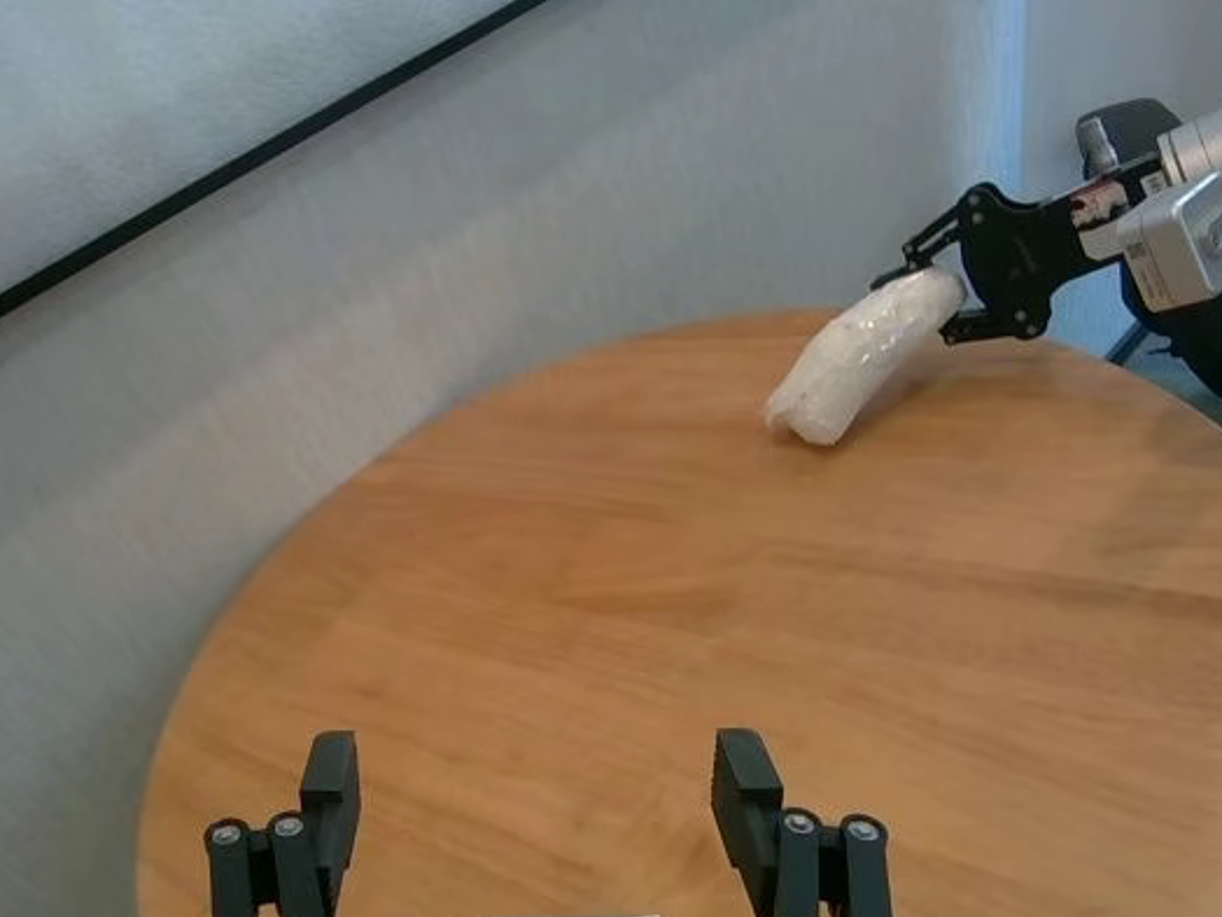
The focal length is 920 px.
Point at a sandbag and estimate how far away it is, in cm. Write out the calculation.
Pixel: (854, 362)
Opposite edges: (783, 428), (948, 273)
Span in pixels = √((948 - 783)² + (428 - 273)²) = 226 px
Physical span ≈ 12.6 cm
Distance = focal length · physical span / span in pixels = 920 · 12.6 / 226 = 51.3 cm
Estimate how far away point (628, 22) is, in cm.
76.9
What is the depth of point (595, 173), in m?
0.79
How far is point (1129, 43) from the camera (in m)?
1.04
